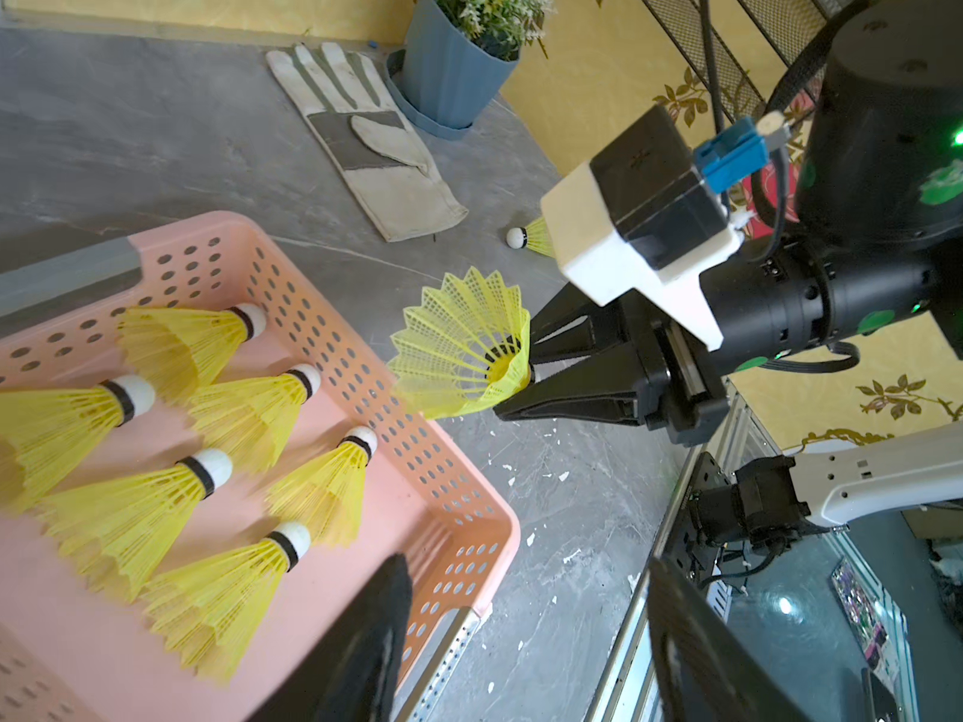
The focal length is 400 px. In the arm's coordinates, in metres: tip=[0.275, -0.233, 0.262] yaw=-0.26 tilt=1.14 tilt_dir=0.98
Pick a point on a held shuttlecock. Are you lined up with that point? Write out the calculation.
Held shuttlecock: at (460, 344)
Going straight down, the gripper lands at: (305, 609)
Error right in the picture: about 0.006 m
Error up in the picture: about 0.097 m
Picture right, in the arm's axes = (cos(yaw), sin(yaw)) = (cos(-0.26), sin(-0.26)) = (0.966, -0.257)
Picture up, in the arm's axes = (-sin(yaw), cos(yaw)) = (0.257, 0.966)
Move = error right * picture right + error up * picture up = 0.006 * (0.966, -0.257) + 0.097 * (0.257, 0.966) = (0.031, 0.092) m
Goal = tip + move = (0.275, -0.233) + (0.031, 0.092) = (0.306, -0.141) m
Length of the move = sqrt(0.031^2 + 0.092^2) = 0.097 m
Lined up (within 0.02 m)? 0.097 >= 0.02, so no
